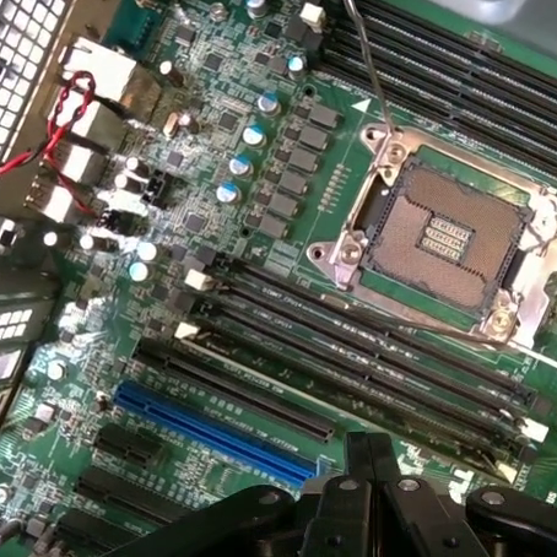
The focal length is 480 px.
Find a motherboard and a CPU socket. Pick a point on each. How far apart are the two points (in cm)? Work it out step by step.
Motherboard: pixel (298, 271), depth ≈ 20.9 cm
CPU socket: pixel (477, 250), depth ≈ 20.7 cm
Difference across the image ≈ 7.7 cm
Depth difference = 20.9 − 20.7 = 0.2 cm
Distance = √(difference across the image² + depth difference²) = √(7.7² + 0.2²) = 7.7 cm
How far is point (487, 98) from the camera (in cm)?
20.7
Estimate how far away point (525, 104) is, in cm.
20.4
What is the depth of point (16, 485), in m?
0.209
